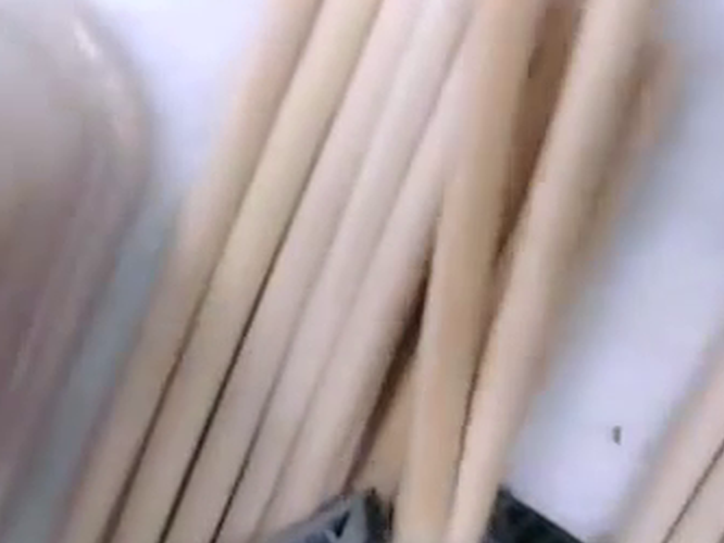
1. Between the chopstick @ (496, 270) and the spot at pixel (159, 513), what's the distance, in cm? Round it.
5
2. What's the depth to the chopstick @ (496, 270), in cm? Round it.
11
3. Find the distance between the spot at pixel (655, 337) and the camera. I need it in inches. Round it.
4
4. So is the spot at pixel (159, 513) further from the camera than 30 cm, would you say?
Nope
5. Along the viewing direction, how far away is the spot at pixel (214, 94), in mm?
113
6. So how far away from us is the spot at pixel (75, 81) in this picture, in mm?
114
